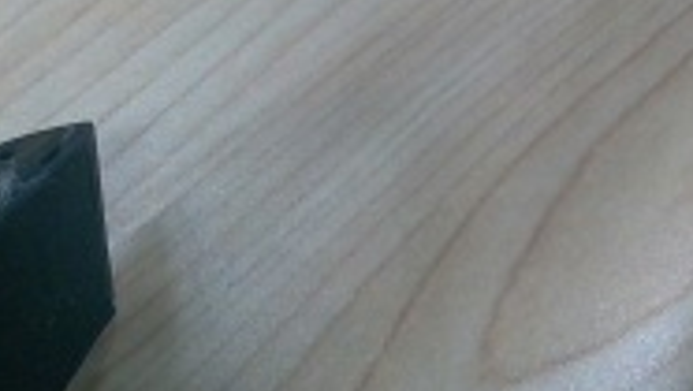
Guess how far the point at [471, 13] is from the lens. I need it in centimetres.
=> Around 11.3 centimetres.
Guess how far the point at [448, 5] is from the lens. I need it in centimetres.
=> Looks like 11.4 centimetres.
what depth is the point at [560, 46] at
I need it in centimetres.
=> About 11.1 centimetres.
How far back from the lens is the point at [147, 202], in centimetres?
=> Roughly 10.5 centimetres from the viewpoint.
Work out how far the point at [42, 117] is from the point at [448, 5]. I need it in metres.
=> My estimate is 0.058 metres.
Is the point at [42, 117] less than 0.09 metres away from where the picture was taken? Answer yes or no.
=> no
